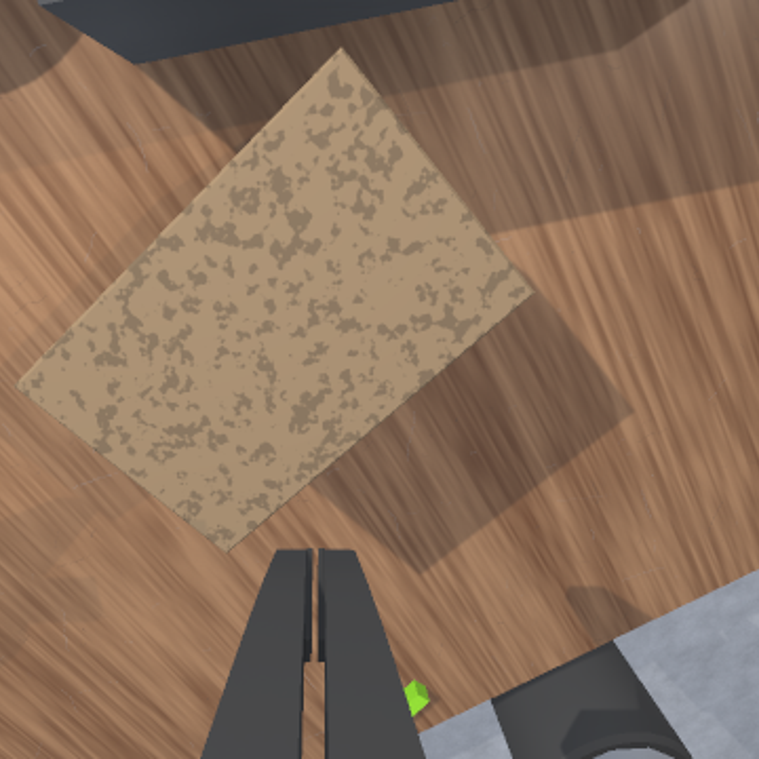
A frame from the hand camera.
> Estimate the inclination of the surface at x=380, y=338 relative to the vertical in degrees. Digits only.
90
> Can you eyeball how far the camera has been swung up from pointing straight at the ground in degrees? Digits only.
23
